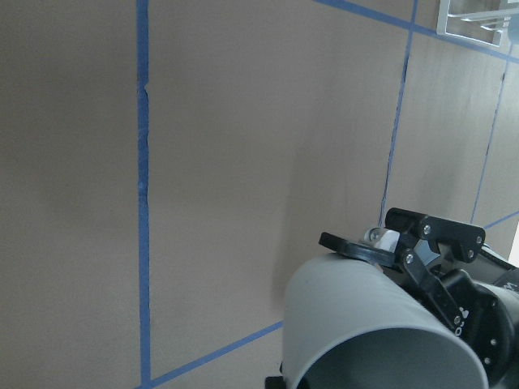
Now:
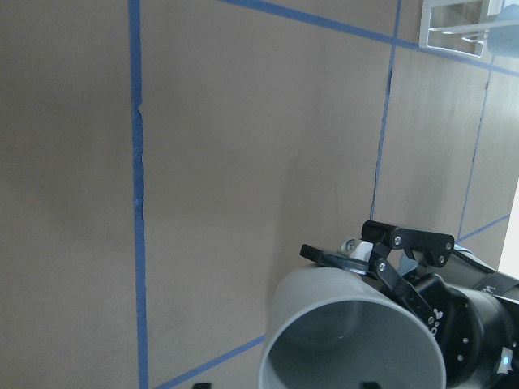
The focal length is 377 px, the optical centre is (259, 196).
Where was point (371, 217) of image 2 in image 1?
[382, 208]
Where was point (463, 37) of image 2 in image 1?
[482, 25]
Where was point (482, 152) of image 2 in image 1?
[496, 146]
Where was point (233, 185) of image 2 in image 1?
[241, 172]
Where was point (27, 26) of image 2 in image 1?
out of view
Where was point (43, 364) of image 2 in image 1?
[42, 351]
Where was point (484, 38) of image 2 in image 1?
[503, 26]
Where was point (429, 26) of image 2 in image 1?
[448, 12]
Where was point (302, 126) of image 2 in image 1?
[314, 112]
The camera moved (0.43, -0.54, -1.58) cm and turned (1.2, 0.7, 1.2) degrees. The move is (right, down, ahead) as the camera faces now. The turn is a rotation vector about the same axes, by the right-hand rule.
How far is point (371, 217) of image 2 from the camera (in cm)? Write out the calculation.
Same point in image 1: (382, 208)
Lens distortion: small
With the camera's turn undone = (382, 208) rotated by (-1.2, -0.7, -1.2) degrees = (377, 213)
Parallax in x = 377 - 371 = 6 px, too small to triangulate
Depth ≈ 62.2 cm
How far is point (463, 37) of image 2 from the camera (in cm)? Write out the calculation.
Same point in image 1: (482, 25)
Lens distortion: small
With the camera's turn undone = (482, 25) rotated by (-1.2, -0.7, -1.2) degrees = (470, 31)
Parallax in x = 470 - 463 = 7 px, too small to triangulate
Depth ≈ 70.1 cm
